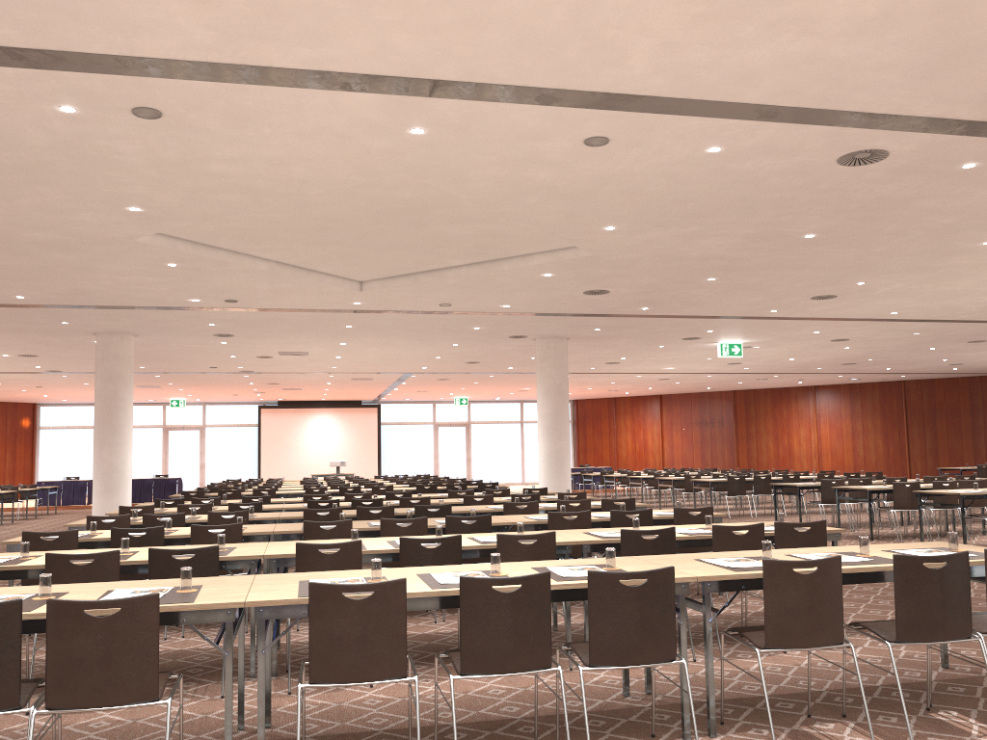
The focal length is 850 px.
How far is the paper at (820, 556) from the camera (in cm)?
508.8
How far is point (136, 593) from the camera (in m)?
4.229
